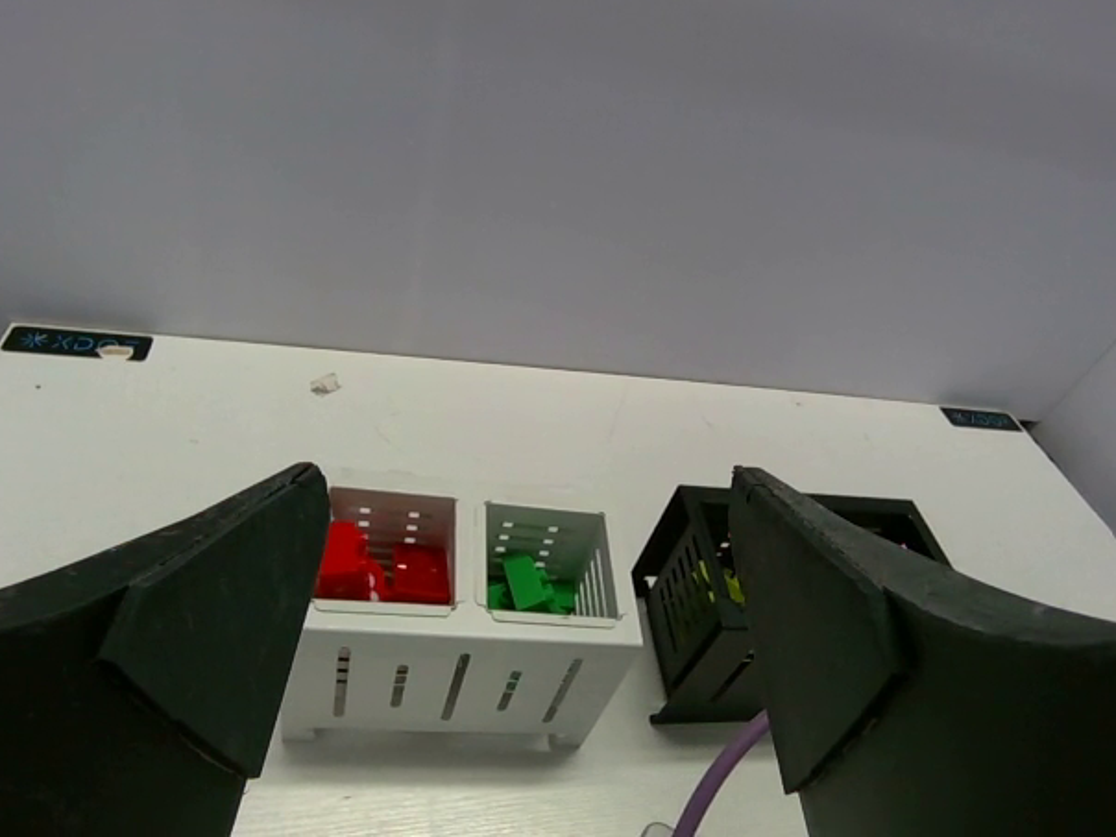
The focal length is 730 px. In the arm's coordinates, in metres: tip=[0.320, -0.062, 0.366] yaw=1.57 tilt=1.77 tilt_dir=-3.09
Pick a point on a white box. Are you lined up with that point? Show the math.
White box: at (455, 690)
Going straight down, the gripper lands: below the image
Error right in the image ≈ 0.020 m
Error up in the image ≈ 0.109 m
Image right, in the arm's axes = (cos(yaw), sin(yaw)) = (cos(1.57), sin(1.57)) = (0.001, 1.000)
Image up, in the arm's axes = (-sin(yaw), cos(yaw)) = (-1.000, 0.001)
Move = error right × image right + error up × image up = 0.020 × (0.001, 1.000) + 0.109 × (-1.000, 0.001) = (-0.109, 0.020) m
Target = tip + move = (0.320, -0.062) + (-0.109, 0.020) = (0.211, -0.042) m
Distance to move = √((-0.109)² + 0.020²) = 0.111 m
Lined up (within 0.02 m)? 0.111 ≥ 0.02, so no
